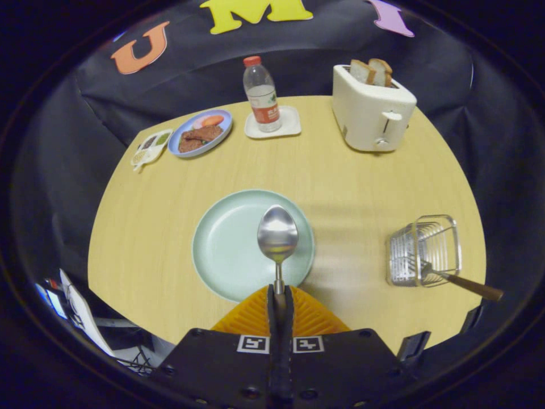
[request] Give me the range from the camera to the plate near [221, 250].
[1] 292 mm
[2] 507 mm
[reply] 1
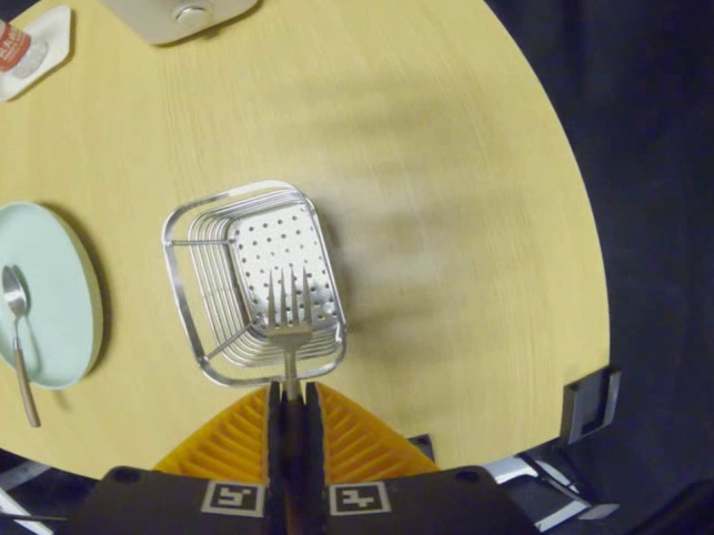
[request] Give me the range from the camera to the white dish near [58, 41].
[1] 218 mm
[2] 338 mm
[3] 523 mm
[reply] 1
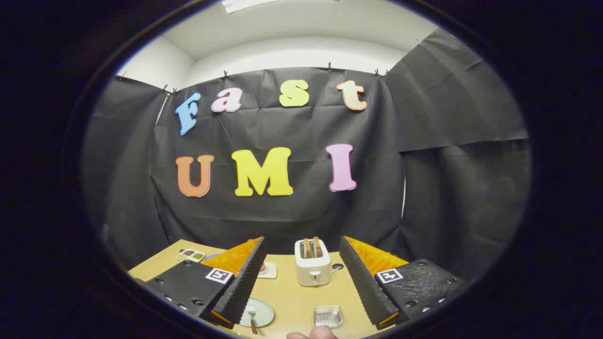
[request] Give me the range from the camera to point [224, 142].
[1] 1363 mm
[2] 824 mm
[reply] 2
